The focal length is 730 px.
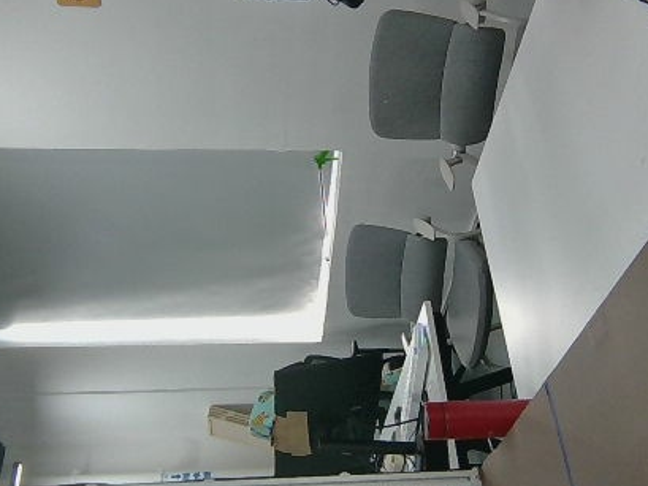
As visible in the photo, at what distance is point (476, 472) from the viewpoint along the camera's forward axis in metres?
1.335

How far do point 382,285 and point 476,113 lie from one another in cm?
99.7

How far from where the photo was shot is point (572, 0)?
1.171 meters

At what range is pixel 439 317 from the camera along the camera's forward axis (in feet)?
7.493

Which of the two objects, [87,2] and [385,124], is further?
[87,2]

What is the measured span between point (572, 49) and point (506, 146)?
0.343 m

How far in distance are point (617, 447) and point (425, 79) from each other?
1788 mm

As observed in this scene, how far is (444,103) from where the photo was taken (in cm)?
243.9

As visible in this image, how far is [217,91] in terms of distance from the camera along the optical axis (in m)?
3.069

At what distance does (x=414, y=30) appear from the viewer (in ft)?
7.725

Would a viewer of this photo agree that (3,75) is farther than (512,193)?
Yes

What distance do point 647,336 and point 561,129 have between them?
548 mm

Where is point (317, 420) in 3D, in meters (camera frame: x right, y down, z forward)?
(-0.018, 0.530, 2.202)

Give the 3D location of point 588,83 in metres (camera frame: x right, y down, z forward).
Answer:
(0.410, -0.249, 1.116)

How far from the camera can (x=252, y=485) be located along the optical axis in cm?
130.9

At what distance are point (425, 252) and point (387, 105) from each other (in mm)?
772

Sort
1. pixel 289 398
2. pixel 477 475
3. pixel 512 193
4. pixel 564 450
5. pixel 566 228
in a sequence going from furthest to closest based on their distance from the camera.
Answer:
pixel 289 398 → pixel 512 193 → pixel 477 475 → pixel 566 228 → pixel 564 450

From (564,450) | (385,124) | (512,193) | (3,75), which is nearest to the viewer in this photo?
(564,450)

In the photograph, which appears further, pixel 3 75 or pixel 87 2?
pixel 3 75

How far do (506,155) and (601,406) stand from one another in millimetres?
733

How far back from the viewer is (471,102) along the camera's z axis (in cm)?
237.9

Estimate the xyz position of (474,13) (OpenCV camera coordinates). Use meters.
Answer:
(0.462, -0.707, 2.220)

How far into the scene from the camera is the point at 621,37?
101.1 cm
